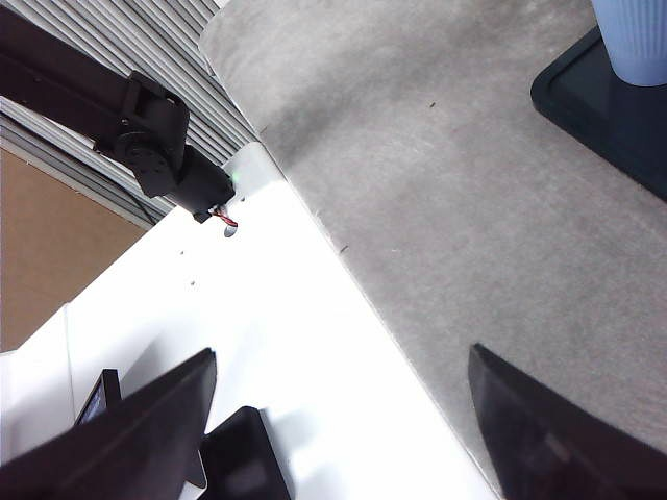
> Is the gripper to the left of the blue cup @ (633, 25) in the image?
yes
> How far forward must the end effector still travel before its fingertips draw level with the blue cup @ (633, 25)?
8.2 in
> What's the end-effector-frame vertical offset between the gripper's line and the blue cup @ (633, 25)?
3.8 in up
